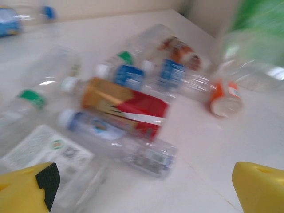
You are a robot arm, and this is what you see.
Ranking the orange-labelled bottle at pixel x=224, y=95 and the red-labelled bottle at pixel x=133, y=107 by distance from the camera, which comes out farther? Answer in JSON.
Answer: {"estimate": "orange-labelled bottle"}
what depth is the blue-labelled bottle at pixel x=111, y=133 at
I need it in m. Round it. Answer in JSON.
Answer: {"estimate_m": 0.30}
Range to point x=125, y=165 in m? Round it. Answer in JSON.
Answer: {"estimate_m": 0.27}
